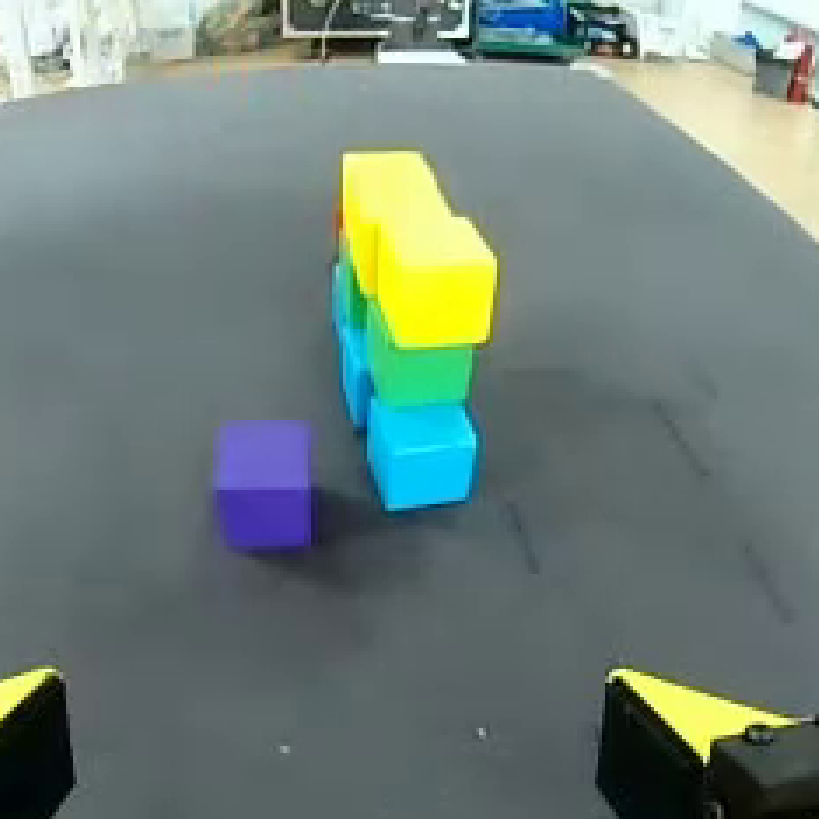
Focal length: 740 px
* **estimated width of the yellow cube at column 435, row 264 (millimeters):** 35
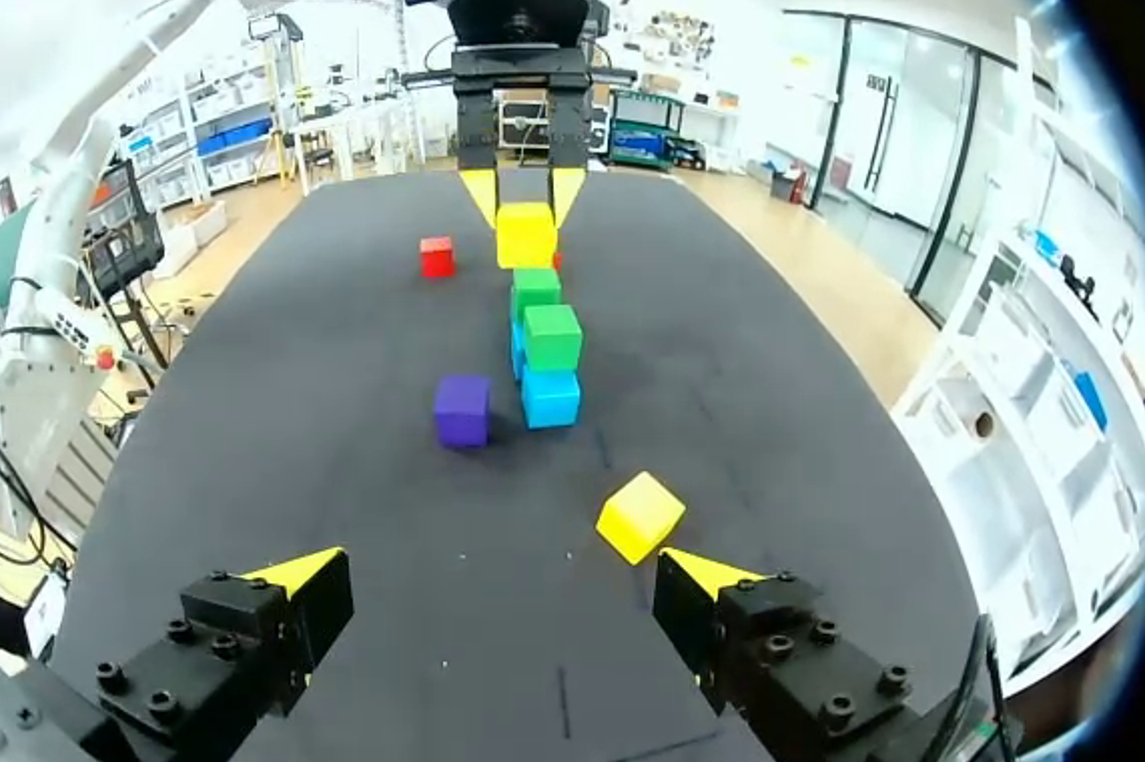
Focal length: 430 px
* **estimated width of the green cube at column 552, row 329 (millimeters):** 33
